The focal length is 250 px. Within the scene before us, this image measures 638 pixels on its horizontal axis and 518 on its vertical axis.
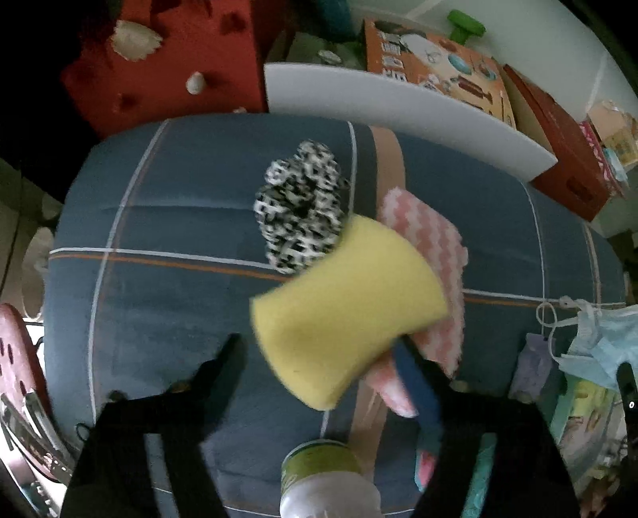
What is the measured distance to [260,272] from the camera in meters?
0.167

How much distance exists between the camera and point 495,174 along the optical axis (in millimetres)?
213

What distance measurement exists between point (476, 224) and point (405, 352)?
0.168 m

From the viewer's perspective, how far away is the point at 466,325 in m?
0.172

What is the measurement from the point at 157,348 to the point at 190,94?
10.74 inches

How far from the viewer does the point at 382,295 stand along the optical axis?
0.370 ft

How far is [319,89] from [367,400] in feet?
0.933

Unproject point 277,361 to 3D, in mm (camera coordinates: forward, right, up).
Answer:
(120, -21, -45)

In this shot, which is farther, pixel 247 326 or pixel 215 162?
pixel 215 162

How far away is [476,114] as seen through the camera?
0.608 feet

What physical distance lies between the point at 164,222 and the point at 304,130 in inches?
5.77

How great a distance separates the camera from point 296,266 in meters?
0.141

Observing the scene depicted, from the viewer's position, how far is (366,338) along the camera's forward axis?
0.365ft

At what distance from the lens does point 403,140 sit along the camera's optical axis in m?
0.206

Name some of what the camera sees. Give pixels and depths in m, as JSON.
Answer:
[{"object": "yellow sponge", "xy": [351, 307], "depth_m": 0.117}, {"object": "pink cloth", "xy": [434, 247], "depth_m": 0.154}]

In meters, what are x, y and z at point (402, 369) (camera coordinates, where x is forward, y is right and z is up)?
(0.096, 0.037, -0.042)

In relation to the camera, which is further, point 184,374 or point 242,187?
point 242,187

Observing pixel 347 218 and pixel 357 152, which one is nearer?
pixel 347 218
